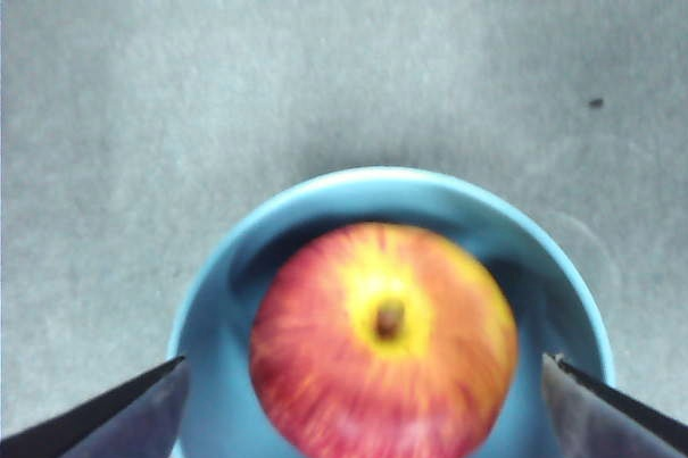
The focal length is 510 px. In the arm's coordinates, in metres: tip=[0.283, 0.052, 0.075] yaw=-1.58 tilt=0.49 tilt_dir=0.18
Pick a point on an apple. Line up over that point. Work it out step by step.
Apple: at (384, 352)
Where the gripper would land: (372, 370)
Offset right in the picture ~ 0.003 m
Offset up in the picture ~ 0.005 m
Picture right, in the arm's axes = (cos(yaw), sin(yaw)) = (cos(-1.58), sin(-1.58)) = (-0.009, -1.000)
Picture up, in the arm's axes = (-sin(yaw), cos(yaw)) = (1.000, -0.009)
Move = offset right * picture right + offset up * picture up = 0.003 * (-0.009, -1.000) + 0.005 * (1.000, -0.009) = (0.005, -0.003) m
New position = tip + move = (0.283, 0.052) + (0.005, -0.003) = (0.288, 0.049) m
Distance to move = sqrt(0.005**2 + (-0.003)**2) = 0.006 m
Lined up before moving (within 0.02 m)? 0.006 < 0.02, so yes
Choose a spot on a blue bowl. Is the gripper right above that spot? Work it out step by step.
Blue bowl: at (226, 307)
Where the gripper would land: (372, 370)
Offset right in the picture ~ -0.047 m
Offset up in the picture ~ 0.017 m
Picture right, in the arm's axes = (cos(yaw), sin(yaw)) = (cos(-1.58), sin(-1.58)) = (-0.009, -1.000)
Picture up, in the arm's axes = (-sin(yaw), cos(yaw)) = (1.000, -0.009)
Move = offset right * picture right + offset up * picture up = -0.047 * (-0.009, -1.000) + 0.017 * (1.000, -0.009) = (0.017, 0.047) m
New position = tip + move = (0.283, 0.052) + (0.017, 0.047) = (0.300, 0.099) m
Distance to move = sqrt(0.017**2 + 0.047**2) = 0.050 m
Lined up (within 0.02 m)? 0.050 >= 0.02, so no
